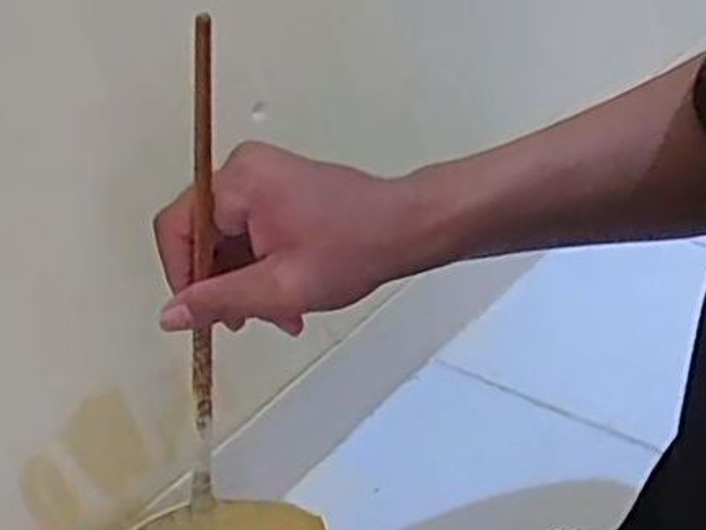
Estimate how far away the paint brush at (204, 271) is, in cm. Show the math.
Edge pixels: (204, 13), (201, 508)
Real span across the line of sight: about 23.8 cm
Apparent span = sqrt((204 - 201)^2 + (508 - 13)^2) = 495 px
Focal length: about 930 px
Distance = focal length * real span / apparent span = 930 * 23.8 / 495 = 44.7 cm
